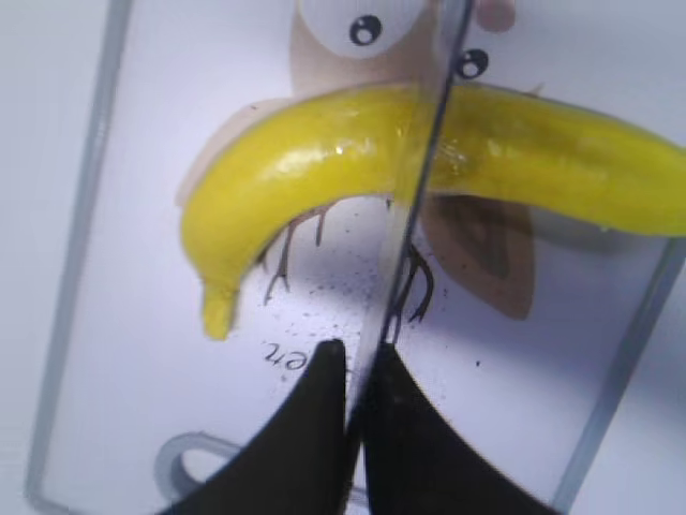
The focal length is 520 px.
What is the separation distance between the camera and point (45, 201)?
0.21 meters

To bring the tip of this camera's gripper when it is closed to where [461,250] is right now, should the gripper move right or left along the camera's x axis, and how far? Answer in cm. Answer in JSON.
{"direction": "right", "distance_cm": 4.2}

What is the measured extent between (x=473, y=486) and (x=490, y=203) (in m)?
0.14

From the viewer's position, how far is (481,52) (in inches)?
7.28

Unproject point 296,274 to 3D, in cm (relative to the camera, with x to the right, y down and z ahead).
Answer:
(-2.0, 1.3, 20.7)

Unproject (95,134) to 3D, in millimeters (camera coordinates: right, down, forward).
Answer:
(-96, -41, 204)

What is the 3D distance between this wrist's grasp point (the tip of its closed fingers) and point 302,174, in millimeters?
73

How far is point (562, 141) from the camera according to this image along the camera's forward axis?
0.16 m

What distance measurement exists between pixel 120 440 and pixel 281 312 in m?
0.09

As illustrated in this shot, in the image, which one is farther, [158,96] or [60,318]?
[60,318]

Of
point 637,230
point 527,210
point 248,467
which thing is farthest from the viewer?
point 527,210

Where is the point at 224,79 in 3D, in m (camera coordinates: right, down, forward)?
(-0.045, -0.060, 0.195)

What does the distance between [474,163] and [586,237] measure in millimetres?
65

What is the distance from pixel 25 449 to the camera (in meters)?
0.24

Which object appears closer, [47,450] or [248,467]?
[248,467]

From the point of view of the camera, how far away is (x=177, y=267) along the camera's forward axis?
211 mm

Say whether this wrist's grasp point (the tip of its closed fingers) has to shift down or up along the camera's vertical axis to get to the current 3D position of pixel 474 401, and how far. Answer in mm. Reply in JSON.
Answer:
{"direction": "down", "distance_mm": 32}

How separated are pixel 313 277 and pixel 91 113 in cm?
10.6

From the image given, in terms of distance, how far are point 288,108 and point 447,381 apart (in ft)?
0.40

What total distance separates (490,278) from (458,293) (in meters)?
0.01

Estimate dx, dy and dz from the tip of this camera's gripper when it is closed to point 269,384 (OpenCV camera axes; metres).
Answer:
(-0.034, 0.027, 0.098)

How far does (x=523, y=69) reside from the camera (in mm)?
186

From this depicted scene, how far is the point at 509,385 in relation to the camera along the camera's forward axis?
209 millimetres

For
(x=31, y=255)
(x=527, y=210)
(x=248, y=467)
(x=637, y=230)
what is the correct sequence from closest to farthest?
(x=248, y=467) < (x=637, y=230) < (x=527, y=210) < (x=31, y=255)

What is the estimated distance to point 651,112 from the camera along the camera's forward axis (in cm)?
18.6

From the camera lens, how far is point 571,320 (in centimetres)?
20.2

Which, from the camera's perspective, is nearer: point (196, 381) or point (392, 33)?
point (392, 33)
